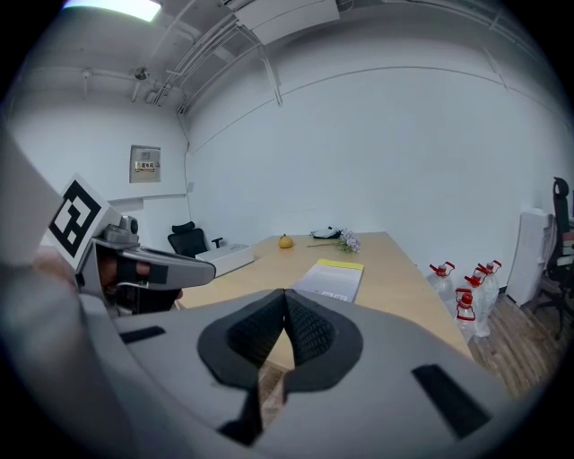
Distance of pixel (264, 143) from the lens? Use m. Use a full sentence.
Relative to the camera, pixel (264, 143) sits at a depth of 1.186 metres.
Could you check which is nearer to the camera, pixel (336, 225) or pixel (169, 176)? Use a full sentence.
Of pixel (336, 225) and pixel (169, 176), the camera is closer to pixel (336, 225).
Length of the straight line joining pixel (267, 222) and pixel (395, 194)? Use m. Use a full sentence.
Pixel (267, 222) and pixel (395, 194) sit about 1.111 metres from each other.
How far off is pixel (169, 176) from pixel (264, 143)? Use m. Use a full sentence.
Between pixel (264, 143) and pixel (169, 176), the distance is 1.581 metres.
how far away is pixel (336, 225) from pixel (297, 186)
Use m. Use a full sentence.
Measured point to point, pixel (297, 186) and pixel (336, 225) are 0.457 metres apart.
